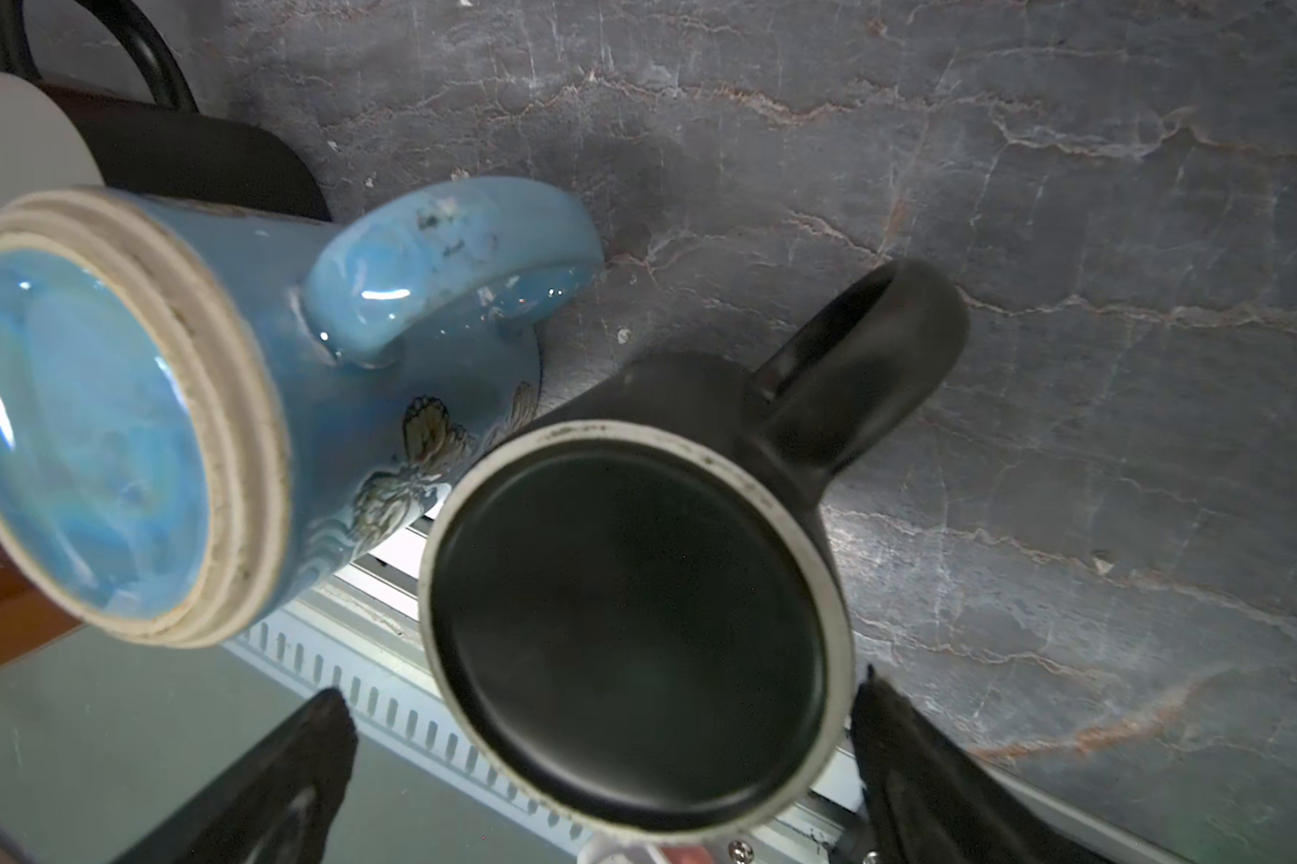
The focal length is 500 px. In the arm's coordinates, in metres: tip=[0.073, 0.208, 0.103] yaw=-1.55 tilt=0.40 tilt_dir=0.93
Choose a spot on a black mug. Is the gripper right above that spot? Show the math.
Black mug: at (633, 635)
Spot straight below the gripper: (599, 708)
Error right in the picture: about 0.006 m
Error up in the picture: about 0.016 m
Picture right, in the arm's axes = (cos(yaw), sin(yaw)) = (cos(-1.55), sin(-1.55)) = (0.021, -1.000)
Picture up, in the arm's axes = (-sin(yaw), cos(yaw)) = (1.000, 0.021)
Move = error right * picture right + error up * picture up = 0.006 * (0.021, -1.000) + 0.016 * (1.000, 0.021) = (0.016, -0.006) m
New position = tip + move = (0.073, 0.208) + (0.016, -0.006) = (0.089, 0.202) m
Distance to move = sqrt(0.016^2 + (-0.006)^2) = 0.017 m
Lined up (within 0.02 m)? 0.017 < 0.02, so yes
